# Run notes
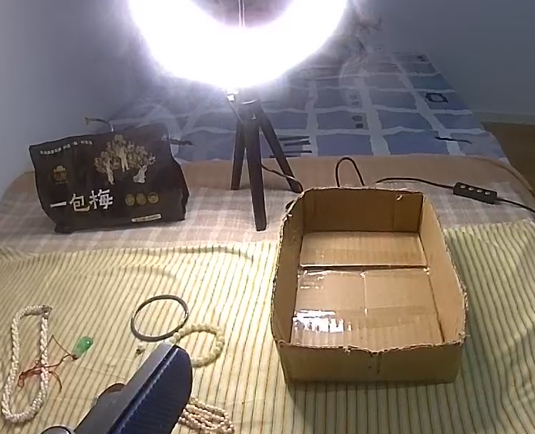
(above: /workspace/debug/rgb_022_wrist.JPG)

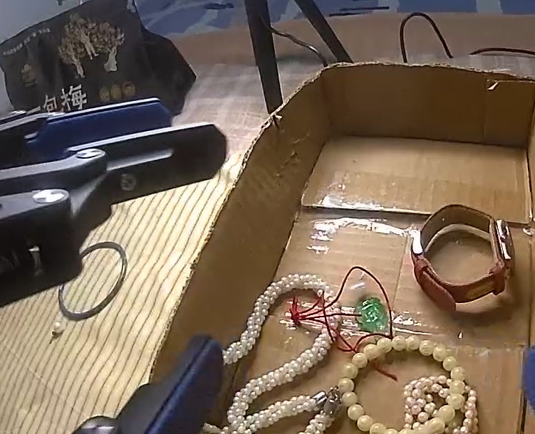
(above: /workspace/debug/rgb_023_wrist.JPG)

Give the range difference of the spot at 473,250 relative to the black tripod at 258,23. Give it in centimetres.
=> -12.1
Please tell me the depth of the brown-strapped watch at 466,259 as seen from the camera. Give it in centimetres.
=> 23.8
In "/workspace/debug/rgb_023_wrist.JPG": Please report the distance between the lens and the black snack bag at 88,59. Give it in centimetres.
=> 43.2
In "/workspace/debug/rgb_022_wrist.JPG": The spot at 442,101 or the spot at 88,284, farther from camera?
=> spot at 442,101
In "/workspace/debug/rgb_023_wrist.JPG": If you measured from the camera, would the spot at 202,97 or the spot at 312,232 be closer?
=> spot at 312,232
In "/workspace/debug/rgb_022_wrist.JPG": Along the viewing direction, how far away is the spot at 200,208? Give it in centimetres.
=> 68.6
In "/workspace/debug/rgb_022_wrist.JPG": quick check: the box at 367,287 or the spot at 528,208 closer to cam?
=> box at 367,287
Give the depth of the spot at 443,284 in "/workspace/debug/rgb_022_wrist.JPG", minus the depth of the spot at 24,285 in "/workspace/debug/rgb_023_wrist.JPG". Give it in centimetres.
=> 35.3
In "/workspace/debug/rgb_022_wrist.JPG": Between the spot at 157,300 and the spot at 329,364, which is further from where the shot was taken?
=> spot at 157,300
